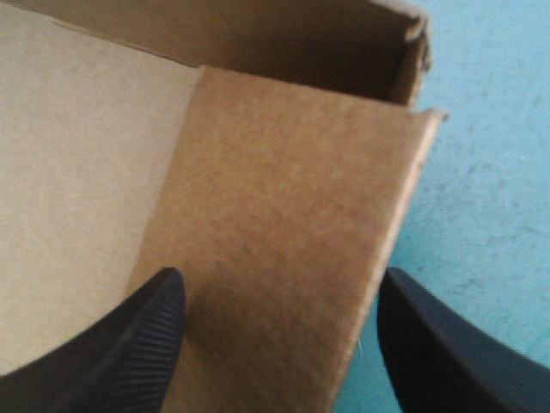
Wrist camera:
(1) Length of the straight line joining the surface at (428, 325) and the surface at (518, 286)? Answer in a sentence.
Solution: That's roughly 4.7 inches.
(2) How far does the camera sit from the surface at (428, 325)? Tell me briefly.
Solution: 3.5 inches from the camera.
(3) Which is the closer of the two, the surface at (56, 138) or the surface at (320, 360)? Tell me briefly.
Solution: the surface at (320, 360)
(4) How far into the scene is the surface at (379, 335), counting from the camera? Answer in a sentence.
Solution: The surface at (379, 335) sits about 4.7 inches away.
(5) How far back from the lens is the surface at (488, 152)? Tell me briefly.
Solution: Close to 7.1 inches.
